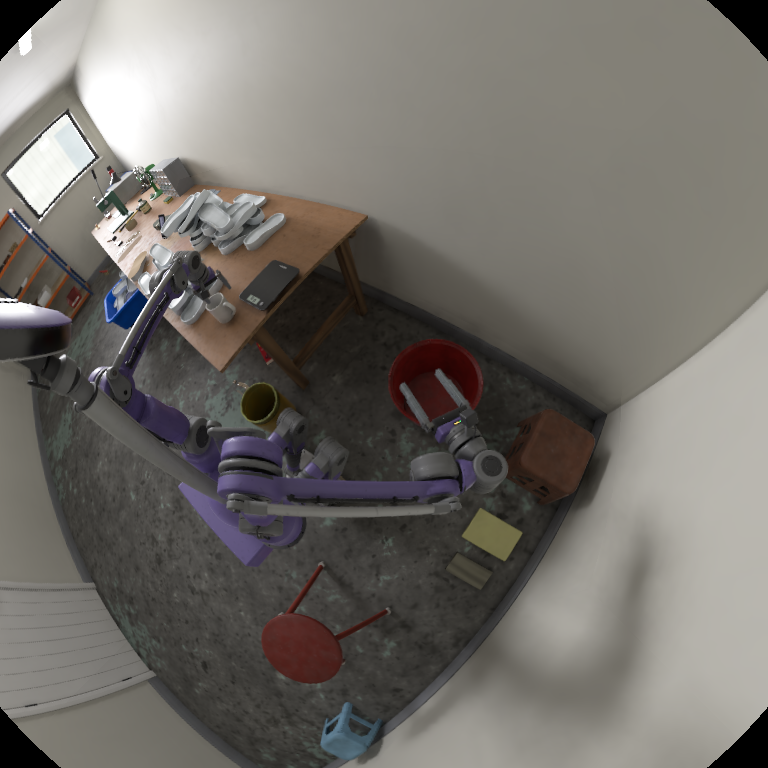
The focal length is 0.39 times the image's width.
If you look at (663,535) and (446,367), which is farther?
(446,367)

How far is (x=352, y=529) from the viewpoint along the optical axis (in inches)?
51.45

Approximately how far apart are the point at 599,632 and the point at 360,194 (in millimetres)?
1706

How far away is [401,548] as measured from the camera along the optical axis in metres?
1.248

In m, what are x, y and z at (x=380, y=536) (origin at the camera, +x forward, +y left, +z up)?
(1.281, 0.016, -0.707)

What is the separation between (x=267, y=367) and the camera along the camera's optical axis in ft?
5.594

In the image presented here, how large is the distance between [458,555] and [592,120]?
159.6 centimetres

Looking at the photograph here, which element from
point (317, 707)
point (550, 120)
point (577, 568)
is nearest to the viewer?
point (550, 120)

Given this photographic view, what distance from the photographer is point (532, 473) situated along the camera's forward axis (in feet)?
3.327

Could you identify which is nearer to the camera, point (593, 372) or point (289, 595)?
point (593, 372)

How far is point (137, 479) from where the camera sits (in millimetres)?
1517

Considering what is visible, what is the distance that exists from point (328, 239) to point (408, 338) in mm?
729

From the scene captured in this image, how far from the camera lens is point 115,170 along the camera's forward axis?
2.138 metres

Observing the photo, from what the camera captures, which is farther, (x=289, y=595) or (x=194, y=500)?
(x=289, y=595)

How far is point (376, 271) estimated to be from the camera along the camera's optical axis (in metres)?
1.559

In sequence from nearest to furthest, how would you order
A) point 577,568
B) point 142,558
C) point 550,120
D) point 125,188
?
point 550,120 < point 577,568 < point 142,558 < point 125,188

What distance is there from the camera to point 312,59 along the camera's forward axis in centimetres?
56.3

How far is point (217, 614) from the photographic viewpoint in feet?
3.793

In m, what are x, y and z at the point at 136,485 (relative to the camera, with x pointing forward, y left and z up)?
(1.501, 1.695, -0.695)

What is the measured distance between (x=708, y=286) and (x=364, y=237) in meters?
1.417

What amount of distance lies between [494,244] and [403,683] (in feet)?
6.469

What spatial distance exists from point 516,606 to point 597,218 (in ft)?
4.722

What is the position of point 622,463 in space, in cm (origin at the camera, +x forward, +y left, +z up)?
(88.0, -91.4, -30.5)
